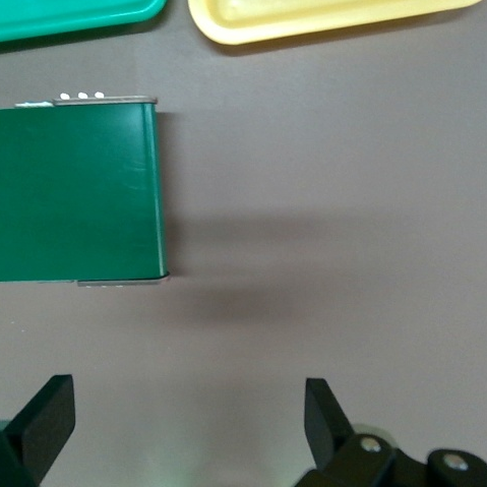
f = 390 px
In this picture, the yellow tray at (233, 21) is left of the gripper or right?
Right.
Along the gripper's pointing direction, how far is the fingertip plane from the yellow tray at (233, 21), in cm? A rough figure will do. Say it as you would aloud.
Twenty-one centimetres.
